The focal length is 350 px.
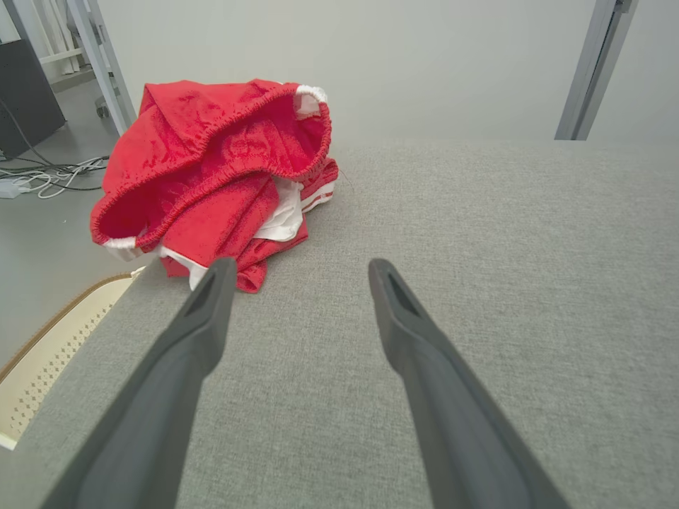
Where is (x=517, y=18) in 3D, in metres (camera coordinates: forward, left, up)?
(0.587, -0.304, 0.403)

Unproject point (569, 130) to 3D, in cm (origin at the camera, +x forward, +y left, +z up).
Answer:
(68.3, -44.3, 24.0)

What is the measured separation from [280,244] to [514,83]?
2.022 feet

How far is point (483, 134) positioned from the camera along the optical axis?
711 millimetres

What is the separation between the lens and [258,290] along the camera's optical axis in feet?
0.822

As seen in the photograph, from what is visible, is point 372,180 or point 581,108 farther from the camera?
point 581,108

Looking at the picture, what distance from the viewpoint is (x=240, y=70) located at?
0.732m

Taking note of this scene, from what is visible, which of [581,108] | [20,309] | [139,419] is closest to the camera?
[139,419]

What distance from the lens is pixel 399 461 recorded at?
0.544 feet

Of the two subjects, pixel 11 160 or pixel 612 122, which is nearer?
pixel 612 122

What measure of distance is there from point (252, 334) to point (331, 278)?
0.068 metres

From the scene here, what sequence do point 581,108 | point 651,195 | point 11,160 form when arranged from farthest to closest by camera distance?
point 11,160
point 581,108
point 651,195

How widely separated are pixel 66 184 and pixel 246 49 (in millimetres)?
1082

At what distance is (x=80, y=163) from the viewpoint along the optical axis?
1380mm

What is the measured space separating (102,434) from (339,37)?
2.467 feet

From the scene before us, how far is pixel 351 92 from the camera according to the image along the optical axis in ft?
2.348

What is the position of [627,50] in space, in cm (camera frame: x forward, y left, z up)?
(59.6, -49.6, 35.2)

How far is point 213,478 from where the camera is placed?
0.165 m

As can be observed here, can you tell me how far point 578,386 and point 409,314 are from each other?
0.513ft

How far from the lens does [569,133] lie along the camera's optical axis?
0.687 m

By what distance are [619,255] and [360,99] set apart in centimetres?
59.5

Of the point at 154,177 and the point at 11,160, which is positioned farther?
the point at 11,160

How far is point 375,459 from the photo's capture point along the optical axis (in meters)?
0.167
